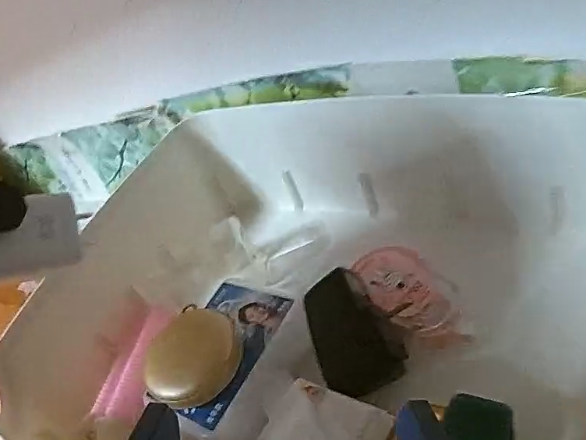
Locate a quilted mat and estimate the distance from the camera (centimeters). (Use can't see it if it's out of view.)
can't see it
How far is the gold round case from me, looking through this camera? Round it. Tell me briefly. (Use can't see it if it's out of view.)
About 22 cm.
Report the depth value at the black block at <351, 337>. Round it. Tell me briefly. (Use can't see it if it's out of view.)
Around 21 cm.
